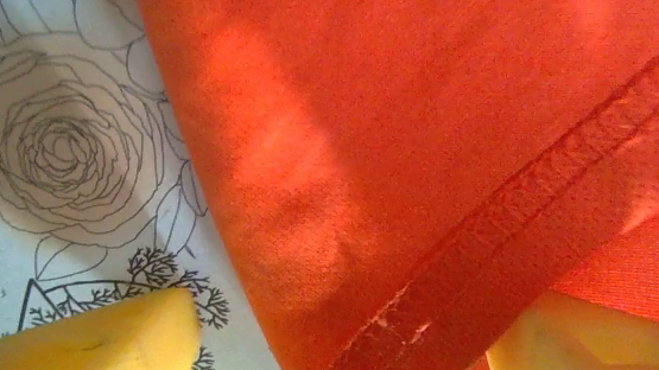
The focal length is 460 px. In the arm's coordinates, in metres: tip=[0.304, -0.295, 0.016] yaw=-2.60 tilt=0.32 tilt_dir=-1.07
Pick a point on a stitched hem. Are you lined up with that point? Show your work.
Stitched hem: at (399, 364)
Going straight down, the gripper lands at: (337, 306)
Error right in the picture ≈ 0.011 m
Error up in the picture ≈ -0.005 m
Picture right, in the arm's axes = (cos(yaw), sin(yaw)) = (cos(-2.60), sin(-2.60)) = (-0.857, -0.516)
Picture up, in the arm's axes = (-sin(yaw), cos(yaw)) = (0.516, -0.857)
Move = error right × picture right + error up × picture up = 0.011 × (-0.857, -0.516) + (-0.005) × (0.516, -0.857) = (-0.012, -0.001) m
Goal = tip + move = (0.304, -0.295) + (-0.012, -0.001) = (0.292, -0.296) m
Distance to move = √((-0.012)² + (-0.001)²) = 0.012 m
Lined up (within 0.02 m)? 0.012 < 0.02, so yes
